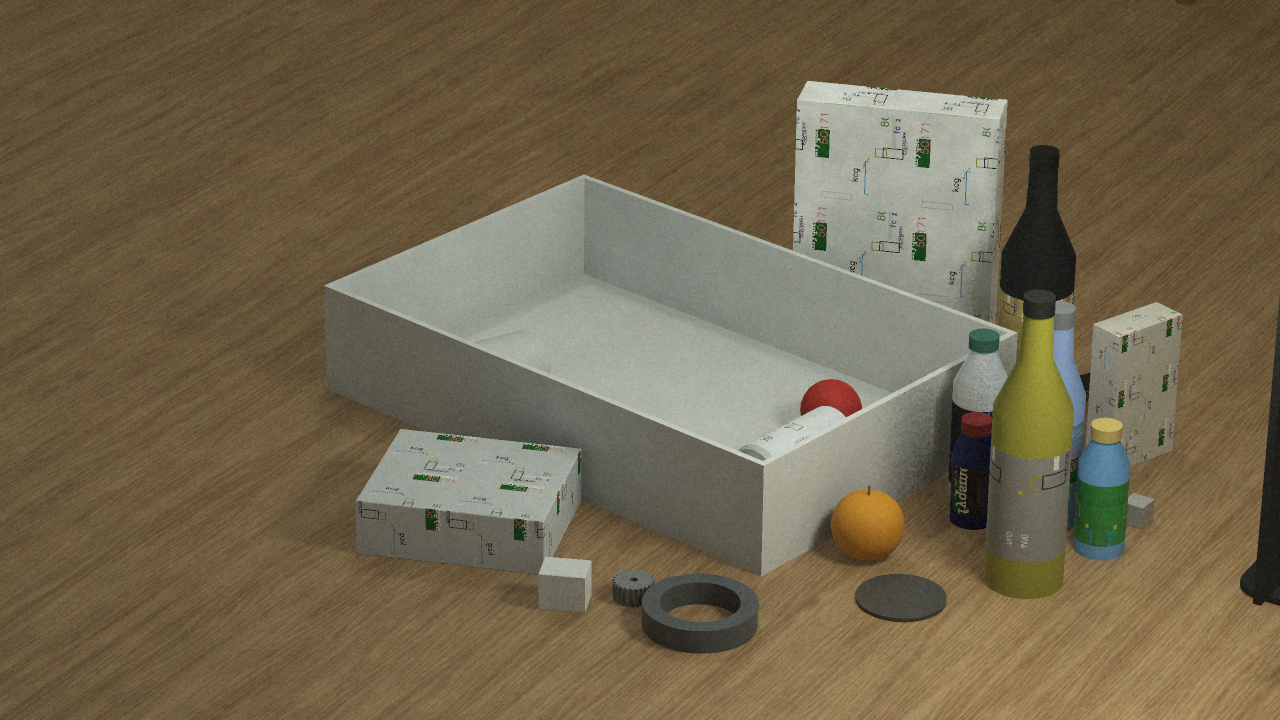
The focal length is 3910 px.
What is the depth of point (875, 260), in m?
4.16
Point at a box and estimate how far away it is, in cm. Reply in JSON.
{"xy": [903, 189], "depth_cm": 411.4}
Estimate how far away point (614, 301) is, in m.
4.32
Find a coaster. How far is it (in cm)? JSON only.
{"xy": [901, 598], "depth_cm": 372.0}
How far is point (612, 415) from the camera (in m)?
3.83
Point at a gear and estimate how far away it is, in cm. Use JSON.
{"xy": [631, 587], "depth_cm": 370.4}
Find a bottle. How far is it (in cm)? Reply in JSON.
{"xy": [1102, 493], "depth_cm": 376.7}
